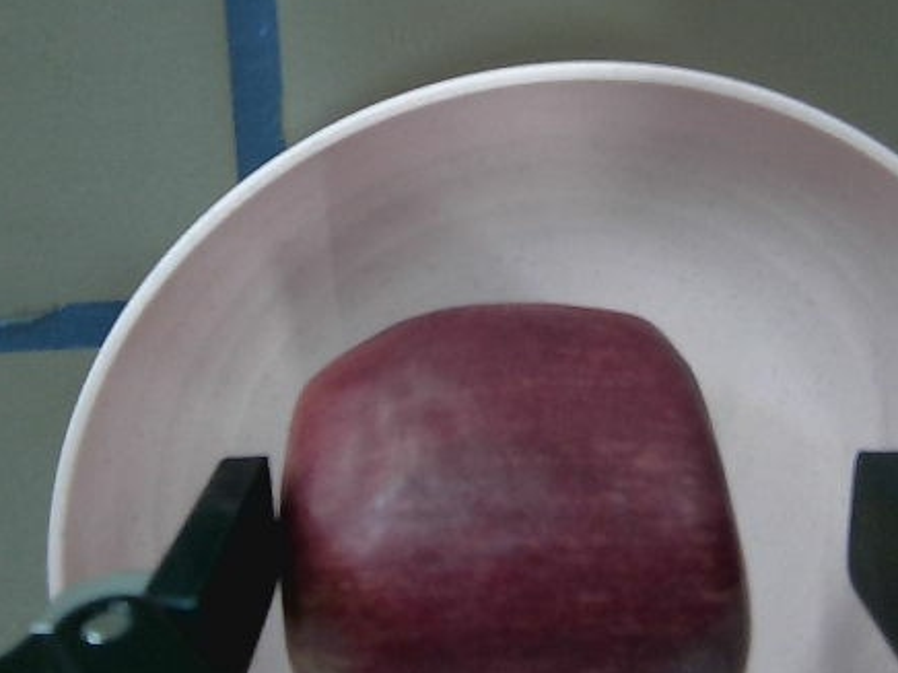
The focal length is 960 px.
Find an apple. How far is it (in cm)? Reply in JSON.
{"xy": [517, 567], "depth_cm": 12.4}
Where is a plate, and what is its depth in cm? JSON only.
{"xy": [841, 313], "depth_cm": 19.3}
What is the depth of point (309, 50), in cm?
18.8
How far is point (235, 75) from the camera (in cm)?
18.8
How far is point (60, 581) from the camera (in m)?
0.175
